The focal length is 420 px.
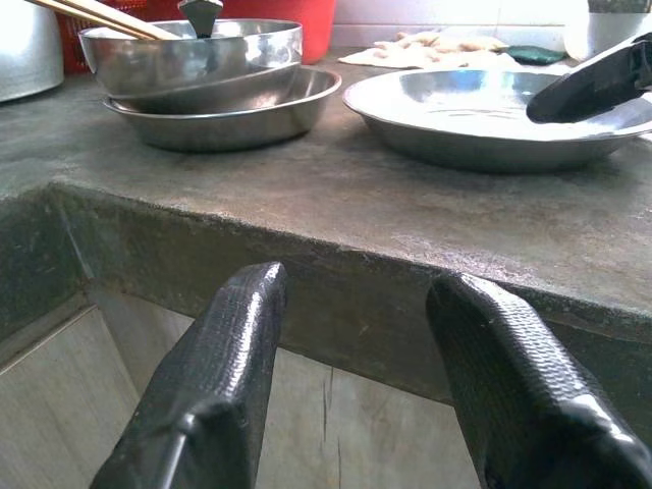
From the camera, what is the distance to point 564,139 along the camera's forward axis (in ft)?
0.622

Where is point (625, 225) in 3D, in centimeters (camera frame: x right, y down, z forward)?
(12.8, -0.8, 17.9)

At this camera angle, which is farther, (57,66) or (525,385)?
(57,66)

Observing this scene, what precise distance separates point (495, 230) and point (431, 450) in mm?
155

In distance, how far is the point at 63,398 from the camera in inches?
11.33

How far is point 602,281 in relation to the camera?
0.479 ft

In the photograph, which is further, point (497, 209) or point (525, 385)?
point (497, 209)

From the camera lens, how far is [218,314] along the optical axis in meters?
0.071

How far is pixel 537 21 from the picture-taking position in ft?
1.894

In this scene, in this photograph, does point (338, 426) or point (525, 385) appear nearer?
point (525, 385)

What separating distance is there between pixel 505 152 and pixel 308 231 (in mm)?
107

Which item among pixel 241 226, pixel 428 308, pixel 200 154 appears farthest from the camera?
pixel 200 154

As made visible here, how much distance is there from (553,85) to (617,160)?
5.9 cm

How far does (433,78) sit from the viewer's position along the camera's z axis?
1.087 ft

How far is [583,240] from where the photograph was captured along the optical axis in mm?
169

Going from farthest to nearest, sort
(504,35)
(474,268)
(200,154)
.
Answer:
1. (504,35)
2. (200,154)
3. (474,268)

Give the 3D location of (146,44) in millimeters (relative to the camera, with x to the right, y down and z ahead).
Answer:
(-103, -113, 233)

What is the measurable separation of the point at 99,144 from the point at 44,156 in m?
0.036

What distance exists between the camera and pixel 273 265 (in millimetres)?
100

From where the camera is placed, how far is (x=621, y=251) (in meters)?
0.162

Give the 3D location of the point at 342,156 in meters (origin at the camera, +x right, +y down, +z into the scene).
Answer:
(0.008, -0.055, 0.262)

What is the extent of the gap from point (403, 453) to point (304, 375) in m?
0.084

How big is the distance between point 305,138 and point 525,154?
0.484ft
